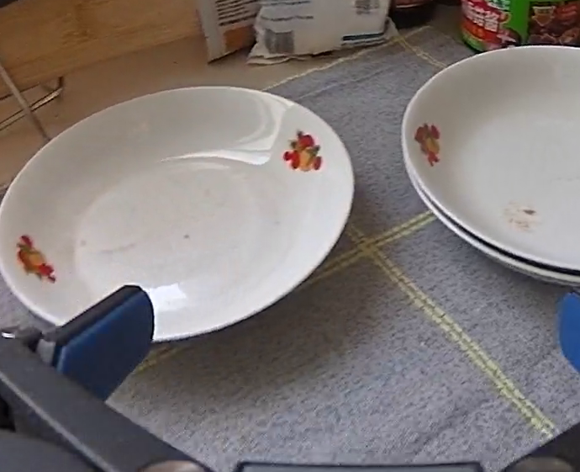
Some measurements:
### quick q: pixel column 531, row 207 under 70 cm from the cam?
Yep.

### what depth is pixel column 160, row 62 at
In centimetres, please. A rough figure will do.
46 cm.

### Tell me the distance between the camera and pixel column 340, row 373. In centimetres, please. A rough figure will do.
26 cm.

### What is the depth value of pixel column 460, row 354 (centimetres)? A rough figure will do.
26 cm.

### In this picture, how far from the camera is pixel column 449, row 352 (centimetres)? A rough figure will do.
26 cm.

### Give the 3D distance separating pixel column 160, row 62 and pixel column 449, row 352. In centimetres, please. A rough figure will do.
32 cm.

